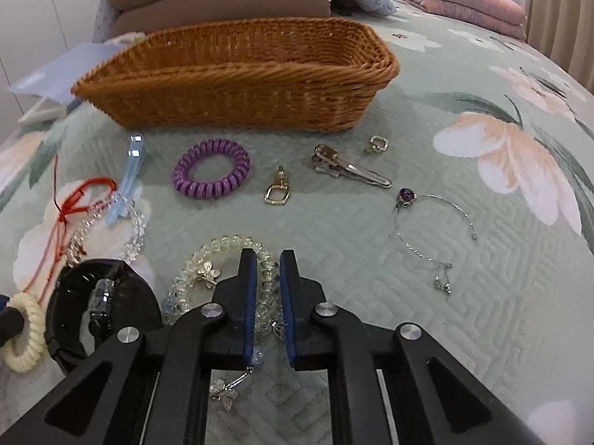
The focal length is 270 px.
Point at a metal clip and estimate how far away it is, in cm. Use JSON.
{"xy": [328, 162], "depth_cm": 18.1}
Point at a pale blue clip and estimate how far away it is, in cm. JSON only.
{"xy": [136, 150], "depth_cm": 19.8}
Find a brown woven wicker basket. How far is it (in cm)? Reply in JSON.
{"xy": [301, 73], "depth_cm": 15.5}
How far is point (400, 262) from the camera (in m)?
0.128
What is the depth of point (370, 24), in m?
0.543
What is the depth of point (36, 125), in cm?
33.2
